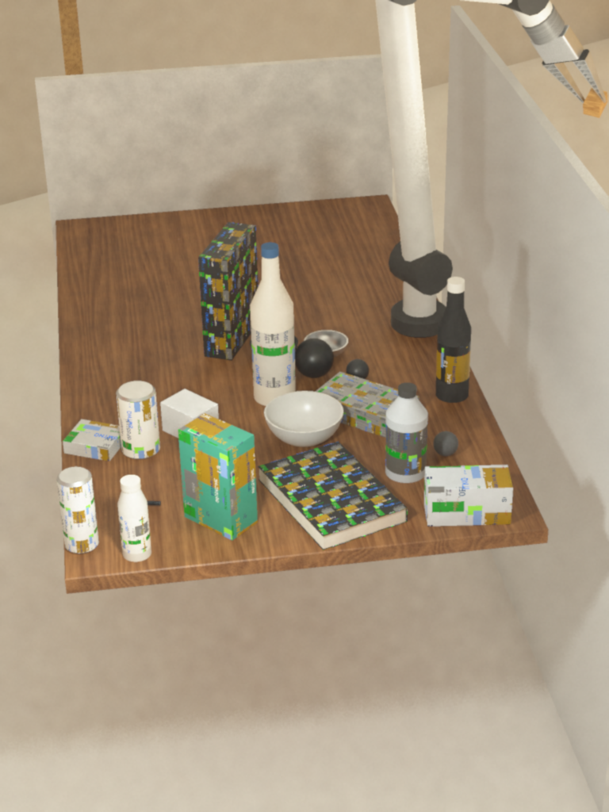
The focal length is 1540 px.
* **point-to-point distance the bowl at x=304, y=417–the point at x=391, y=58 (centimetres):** 64
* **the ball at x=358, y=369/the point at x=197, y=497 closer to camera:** point at x=197, y=497
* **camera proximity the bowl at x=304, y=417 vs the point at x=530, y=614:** bowl at x=304, y=417
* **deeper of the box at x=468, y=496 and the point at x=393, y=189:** point at x=393, y=189
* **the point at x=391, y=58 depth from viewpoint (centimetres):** 269
